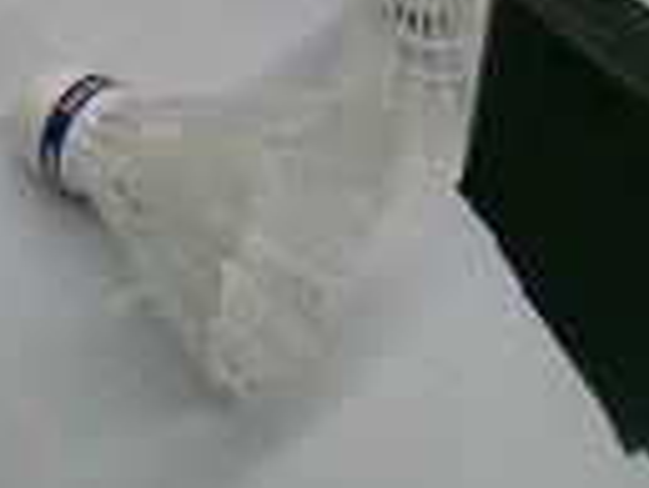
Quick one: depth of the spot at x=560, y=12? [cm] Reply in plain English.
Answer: In camera coordinates, the spot at x=560, y=12 has a depth of 10.3 cm.
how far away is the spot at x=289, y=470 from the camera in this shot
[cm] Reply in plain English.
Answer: Seen from the camera, the spot at x=289, y=470 lies at a depth of 21.6 cm.
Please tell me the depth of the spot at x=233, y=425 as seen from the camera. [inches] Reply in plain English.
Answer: Relative to the camera, the spot at x=233, y=425 sits at a depth of 8.6 in.
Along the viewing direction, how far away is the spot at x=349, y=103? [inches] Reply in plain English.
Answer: The depth of the spot at x=349, y=103 is 8.0 in.
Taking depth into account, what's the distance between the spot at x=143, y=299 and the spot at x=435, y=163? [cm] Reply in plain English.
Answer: The 3D distance between the spot at x=143, y=299 and the spot at x=435, y=163 comes to 8.6 cm.
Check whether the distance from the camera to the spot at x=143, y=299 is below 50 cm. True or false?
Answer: True.
